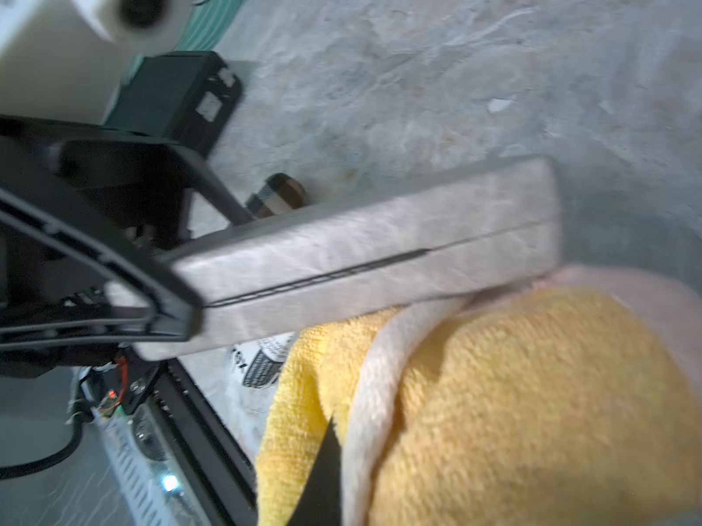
By what amount is the surface at (287, 68) deeper than the surface at (609, 187)?
(a) 238 mm
(b) 487 mm
(a)
Is the camera closer to the surface at (352, 481) than to the surface at (208, 402)?
(a) Yes
(b) No
(a)
Order the surface at (439, 54) and the surface at (17, 106) by distance to the camera: which is closest?
(a) the surface at (439, 54)
(b) the surface at (17, 106)
(b)
dist the surface at (609, 187) to the surface at (17, 106)?
(a) 1726 mm
(b) 594 mm
(c) 348 mm
(d) 1012 mm
(c)
Estimate the camera's range to the surface at (15, 146).
(a) 141 mm
(b) 99 mm
(b)
